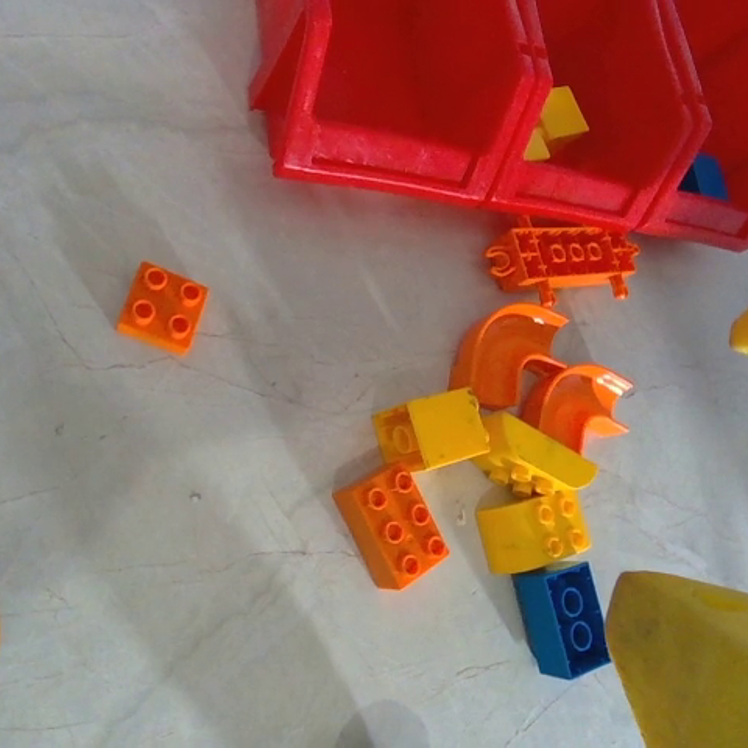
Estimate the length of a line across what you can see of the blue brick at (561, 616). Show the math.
Actual size ≈ 5.0 cm
Edge pixels: (550, 569), (576, 677)
Apparent size = √((576 - 550)² + (677 - 569)²) = 111 px
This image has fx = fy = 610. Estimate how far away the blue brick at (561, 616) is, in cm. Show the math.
Distance = focal length × actual size / apparent size = 610 × 5.0 / 111 = 27.5 cm
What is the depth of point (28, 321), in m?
0.24
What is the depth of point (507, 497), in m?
0.32
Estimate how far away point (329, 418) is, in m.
0.29
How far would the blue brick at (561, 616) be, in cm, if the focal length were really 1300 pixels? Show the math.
Distance = focal length × actual size / apparent size = 1300 × 5.0 / 111 = 58.6 cm
